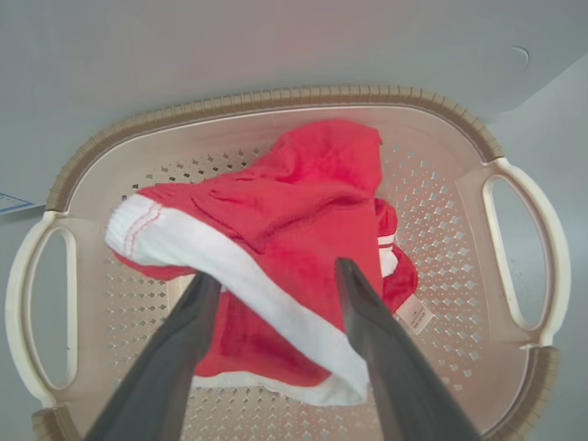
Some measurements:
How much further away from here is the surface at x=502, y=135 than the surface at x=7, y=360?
16.8 cm.
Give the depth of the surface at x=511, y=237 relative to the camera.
36.7 cm.
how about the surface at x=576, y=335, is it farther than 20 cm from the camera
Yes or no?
Yes.
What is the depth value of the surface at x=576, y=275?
37.6 cm.
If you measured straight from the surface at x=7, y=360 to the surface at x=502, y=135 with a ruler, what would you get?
57.8 cm.
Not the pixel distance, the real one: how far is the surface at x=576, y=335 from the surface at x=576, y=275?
7.3 cm.
